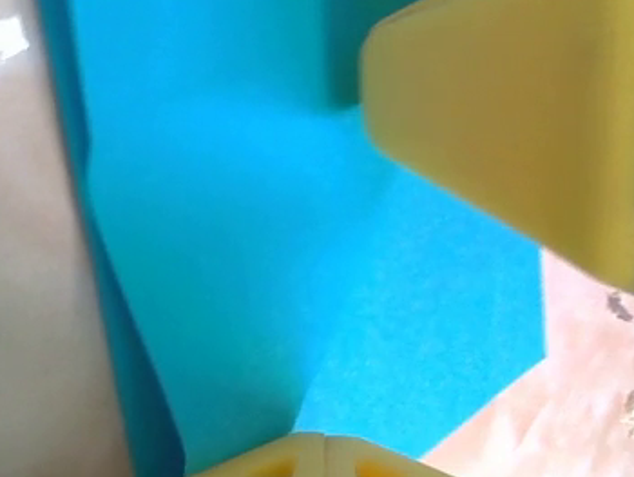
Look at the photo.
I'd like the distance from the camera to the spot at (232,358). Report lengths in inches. 3.6
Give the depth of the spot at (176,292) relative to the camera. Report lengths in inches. 3.3
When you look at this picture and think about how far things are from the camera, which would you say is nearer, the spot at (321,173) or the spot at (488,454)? spot at (321,173)
